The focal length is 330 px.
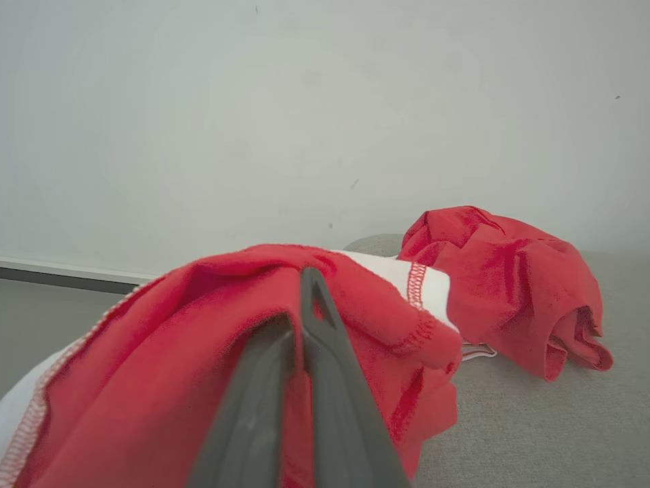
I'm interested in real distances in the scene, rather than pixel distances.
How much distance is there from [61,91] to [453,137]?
25.82 inches

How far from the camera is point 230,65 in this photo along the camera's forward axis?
0.515 meters

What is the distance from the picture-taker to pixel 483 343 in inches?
11.72

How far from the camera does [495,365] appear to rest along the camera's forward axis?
0.291m

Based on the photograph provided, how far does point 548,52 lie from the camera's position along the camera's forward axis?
0.487m

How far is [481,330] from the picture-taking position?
272 millimetres

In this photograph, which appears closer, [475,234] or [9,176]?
[475,234]

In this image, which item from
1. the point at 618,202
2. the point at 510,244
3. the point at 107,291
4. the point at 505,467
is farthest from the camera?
the point at 107,291

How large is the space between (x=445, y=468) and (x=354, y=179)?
1.524ft

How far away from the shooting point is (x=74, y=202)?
645 mm

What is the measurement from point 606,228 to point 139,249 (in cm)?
92.6

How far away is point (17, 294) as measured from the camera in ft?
2.381

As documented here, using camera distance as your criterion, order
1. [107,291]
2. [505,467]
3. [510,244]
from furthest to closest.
[107,291] → [510,244] → [505,467]

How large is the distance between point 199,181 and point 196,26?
9.43 inches

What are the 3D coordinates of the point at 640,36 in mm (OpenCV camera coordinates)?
(441, -289, 467)

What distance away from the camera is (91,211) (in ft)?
2.149

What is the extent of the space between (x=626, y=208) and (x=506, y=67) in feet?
1.152

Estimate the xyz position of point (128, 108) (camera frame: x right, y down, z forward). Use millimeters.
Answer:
(-328, -228, 552)

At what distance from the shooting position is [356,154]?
57.5 centimetres

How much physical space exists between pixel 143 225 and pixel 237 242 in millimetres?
196

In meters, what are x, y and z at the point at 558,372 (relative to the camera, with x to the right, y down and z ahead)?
(0.187, 0.102, 0.259)

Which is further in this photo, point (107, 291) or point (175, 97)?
point (107, 291)
